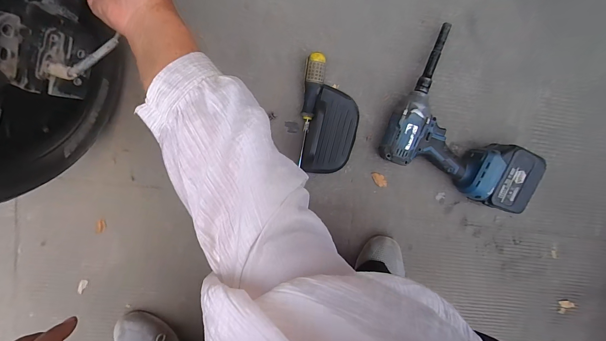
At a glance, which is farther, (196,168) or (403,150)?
(403,150)

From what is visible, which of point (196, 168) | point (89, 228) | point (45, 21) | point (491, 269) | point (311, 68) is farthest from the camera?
point (491, 269)

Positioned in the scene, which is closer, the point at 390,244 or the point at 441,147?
the point at 441,147

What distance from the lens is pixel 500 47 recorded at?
51.3 cm

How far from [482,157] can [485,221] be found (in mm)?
160

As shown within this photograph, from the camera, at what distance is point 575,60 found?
574 millimetres

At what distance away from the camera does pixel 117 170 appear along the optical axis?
0.51 m

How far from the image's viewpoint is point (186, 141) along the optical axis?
0.23 metres

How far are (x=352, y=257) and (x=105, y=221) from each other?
0.47 m

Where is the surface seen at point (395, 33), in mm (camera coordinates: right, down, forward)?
(165, -245, 511)

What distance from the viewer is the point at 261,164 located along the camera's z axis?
222mm

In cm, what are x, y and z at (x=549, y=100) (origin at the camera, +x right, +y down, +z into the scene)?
(46.1, -13.1, 53.4)

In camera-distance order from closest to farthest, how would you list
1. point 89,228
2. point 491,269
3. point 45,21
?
1. point 45,21
2. point 89,228
3. point 491,269

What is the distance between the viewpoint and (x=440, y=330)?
14.6 cm

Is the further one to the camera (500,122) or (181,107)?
(500,122)

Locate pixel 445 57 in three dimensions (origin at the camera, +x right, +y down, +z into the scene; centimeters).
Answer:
(25.8, -20.3, 51.6)

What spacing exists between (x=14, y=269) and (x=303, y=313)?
66.5cm

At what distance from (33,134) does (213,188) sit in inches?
12.51

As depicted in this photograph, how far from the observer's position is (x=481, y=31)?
19.83 inches

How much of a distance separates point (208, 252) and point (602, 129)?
0.71m

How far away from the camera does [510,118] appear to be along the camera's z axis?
1.800 ft

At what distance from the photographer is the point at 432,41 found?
507 mm

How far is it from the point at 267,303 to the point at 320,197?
389mm
